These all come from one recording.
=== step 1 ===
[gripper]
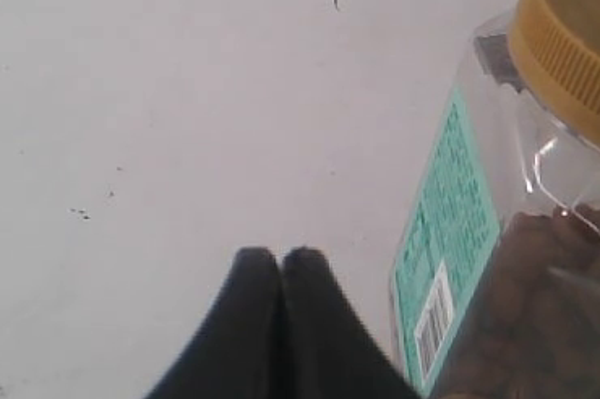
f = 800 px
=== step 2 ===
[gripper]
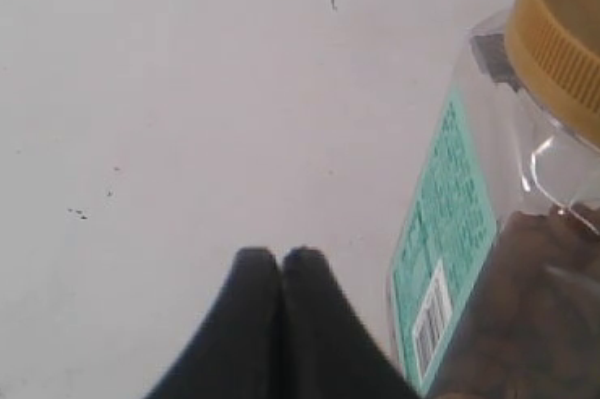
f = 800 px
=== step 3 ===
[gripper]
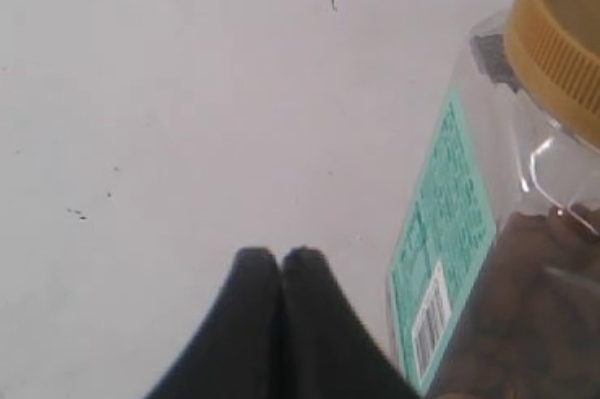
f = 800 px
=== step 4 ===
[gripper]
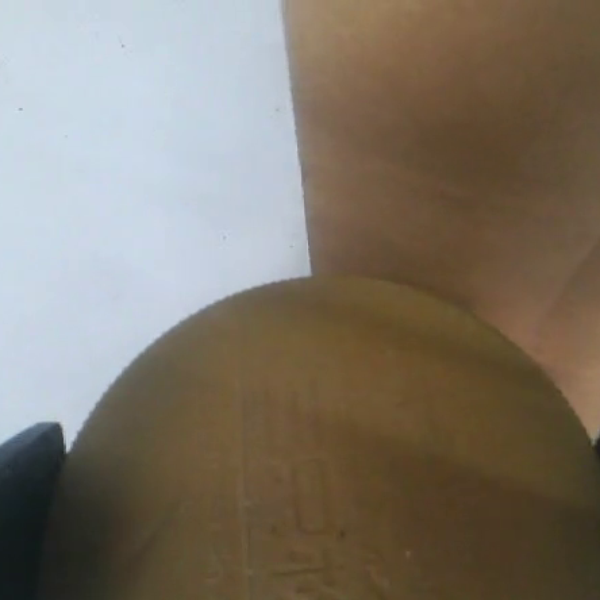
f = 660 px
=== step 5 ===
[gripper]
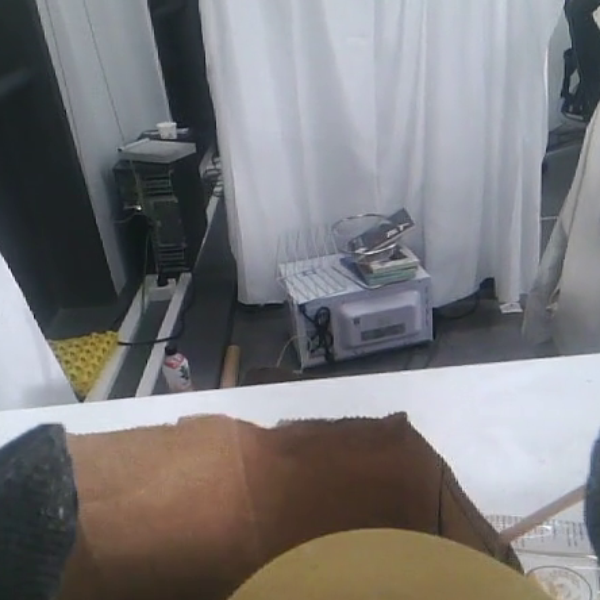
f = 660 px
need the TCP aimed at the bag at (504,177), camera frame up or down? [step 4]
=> In the wrist camera frame, the gripper points at the bag at (504,177) by going up.
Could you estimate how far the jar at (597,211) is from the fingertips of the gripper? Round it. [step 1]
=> The distance separating the jar at (597,211) from the fingertips is 0.09 meters.
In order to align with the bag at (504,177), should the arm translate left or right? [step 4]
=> To bring the tool in line with the bag at (504,177), nudge it right.
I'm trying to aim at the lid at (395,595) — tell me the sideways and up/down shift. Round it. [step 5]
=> Pointing the fingers straight at the lid at (395,595) calls for a shift of 0.01 meters right and 0.04 meters down.
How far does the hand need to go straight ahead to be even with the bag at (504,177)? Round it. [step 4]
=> The forward offset of the bag at (504,177) from the gripper's fingertips along the gripper's pointing direction is 0.03 meters.
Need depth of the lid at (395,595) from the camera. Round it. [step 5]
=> The lid at (395,595) lies at roughly 0.14 meters from the camera.
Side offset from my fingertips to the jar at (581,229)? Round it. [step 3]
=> The TCP must translate sideways to align with the jar at (581,229), by 0.07 meters right.
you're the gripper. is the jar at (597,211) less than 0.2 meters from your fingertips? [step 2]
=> Yes
